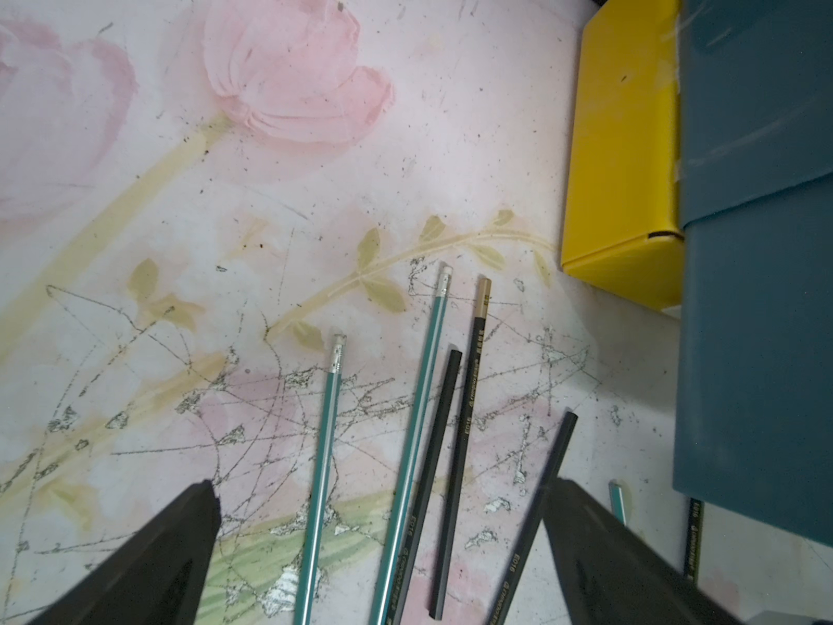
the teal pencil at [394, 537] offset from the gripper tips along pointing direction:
5 cm
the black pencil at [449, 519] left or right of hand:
Right
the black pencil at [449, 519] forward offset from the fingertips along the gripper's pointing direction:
6 cm
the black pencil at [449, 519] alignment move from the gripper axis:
Right by 4 cm and down by 10 cm
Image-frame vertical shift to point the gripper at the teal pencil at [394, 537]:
Down
